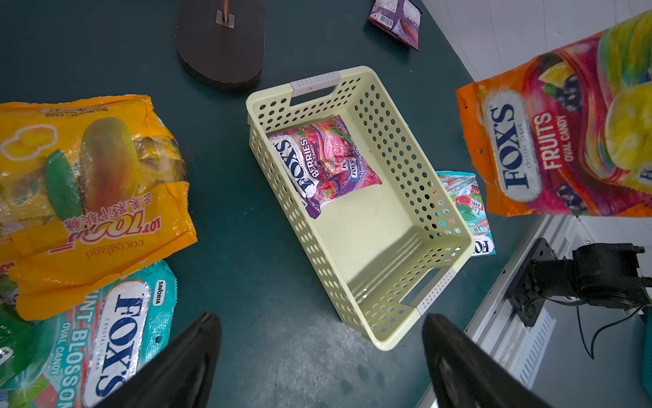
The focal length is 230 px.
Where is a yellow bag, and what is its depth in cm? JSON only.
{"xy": [93, 186], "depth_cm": 20.3}
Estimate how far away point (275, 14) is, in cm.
40.4
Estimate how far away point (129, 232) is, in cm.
20.2
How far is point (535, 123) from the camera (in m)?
0.197
